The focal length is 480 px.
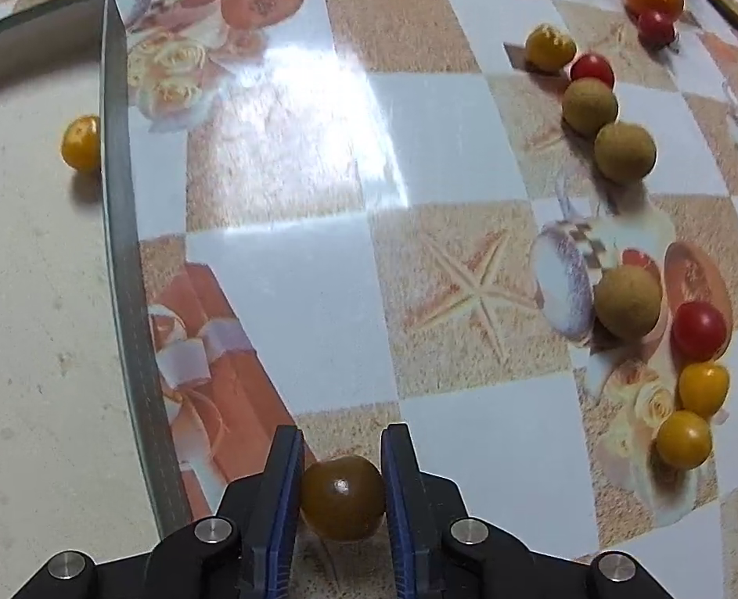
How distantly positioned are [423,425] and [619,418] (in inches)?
2.92

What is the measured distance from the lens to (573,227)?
0.579 ft

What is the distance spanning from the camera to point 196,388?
145 millimetres

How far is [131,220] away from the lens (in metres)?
0.154

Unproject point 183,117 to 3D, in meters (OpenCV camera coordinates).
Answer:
(-0.074, -0.075, 0.176)

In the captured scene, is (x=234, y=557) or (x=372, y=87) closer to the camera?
(x=234, y=557)

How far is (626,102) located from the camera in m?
0.204

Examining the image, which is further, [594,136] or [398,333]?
[594,136]

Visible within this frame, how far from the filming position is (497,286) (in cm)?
16.5

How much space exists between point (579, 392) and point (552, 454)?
0.95 inches

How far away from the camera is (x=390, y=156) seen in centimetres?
17.8

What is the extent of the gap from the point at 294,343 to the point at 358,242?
0.041 m

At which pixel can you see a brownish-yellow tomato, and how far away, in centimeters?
(342,496), 10.8 centimeters

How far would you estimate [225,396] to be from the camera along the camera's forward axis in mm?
145

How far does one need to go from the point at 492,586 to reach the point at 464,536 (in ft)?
0.044

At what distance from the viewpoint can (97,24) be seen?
6.84 inches

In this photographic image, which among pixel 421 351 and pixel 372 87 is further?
pixel 372 87

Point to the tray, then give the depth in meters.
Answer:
[117,220], 0.134 meters

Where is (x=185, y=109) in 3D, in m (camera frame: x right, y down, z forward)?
(-0.075, -0.079, 0.178)
